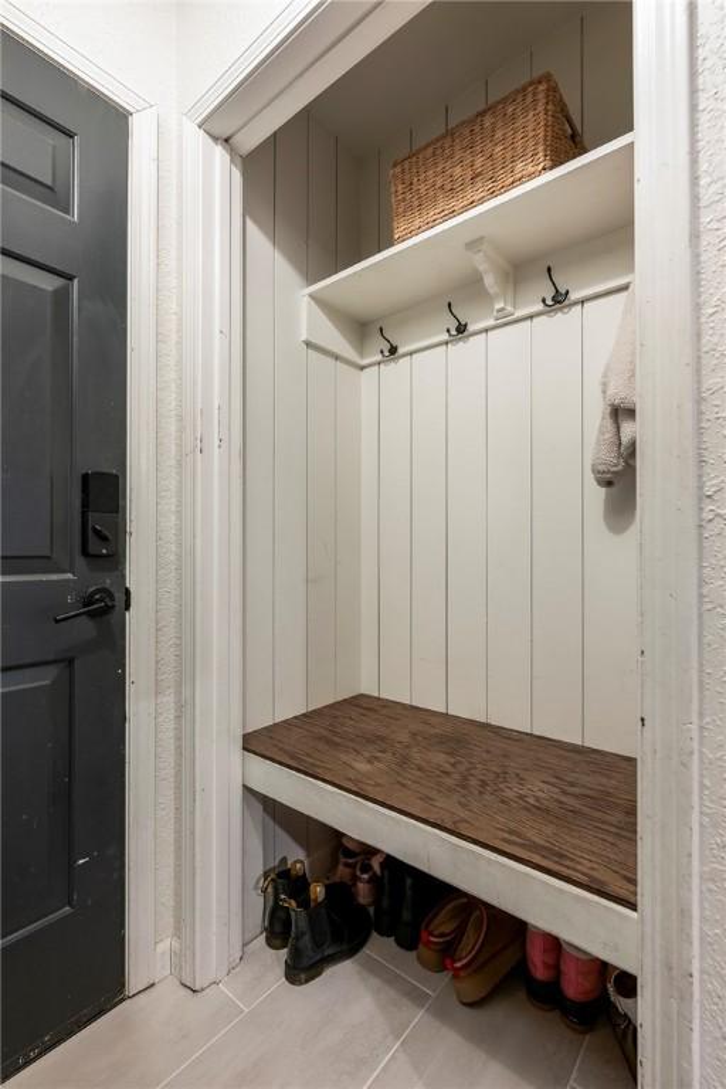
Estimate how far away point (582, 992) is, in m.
1.04
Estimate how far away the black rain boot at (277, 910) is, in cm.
128.8
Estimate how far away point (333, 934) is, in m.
1.23
